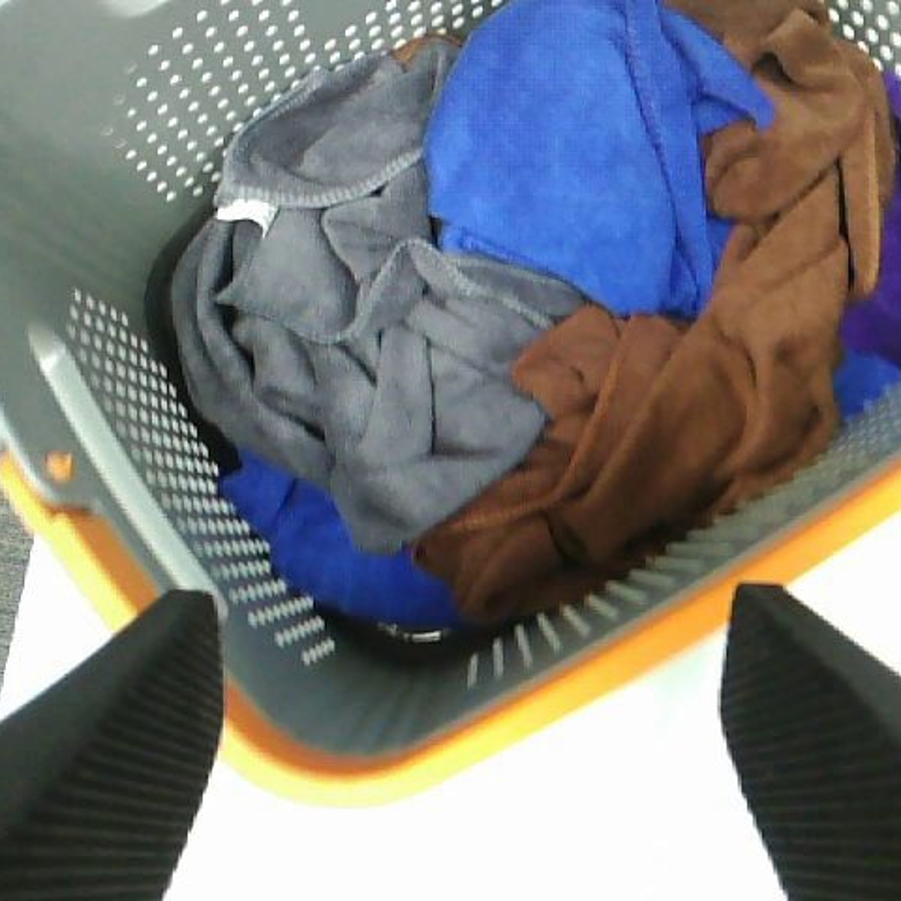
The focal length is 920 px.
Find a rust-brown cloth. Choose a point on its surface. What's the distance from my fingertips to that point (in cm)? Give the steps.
Where the fingertips would meet: at (468, 652), depth ~ 12.1 cm
Rust-brown cloth: at (680, 417), depth ~ 36.5 cm
Ahead = object depth - fingertip depth = 36.5 - 12.1 = 24.4 cm
Right of the fingertips ~ 8.3 cm
Down from the fingertips ~ -2.9 cm
Distance = sqrt(ahead**2 + right**2 + down**2) = sqrt(24.4**2 + 8.3**2 + (-2.9)**2) = 25.9 cm
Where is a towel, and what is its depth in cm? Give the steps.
Location: (575, 111)
Edges: (445, 85), (700, 181)
Apparent size = sqrt((700 - 445)**2 + (181 - 85)**2) = 272 px
True size ~ 11.6 cm
Depth = focal length * true size / apparent size = 920 * 11.6 / 272 = 39.2 cm
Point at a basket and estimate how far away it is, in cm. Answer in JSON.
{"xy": [53, 132], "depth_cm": 32.2}
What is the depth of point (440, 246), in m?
0.397
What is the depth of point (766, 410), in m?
0.353
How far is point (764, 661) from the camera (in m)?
0.107
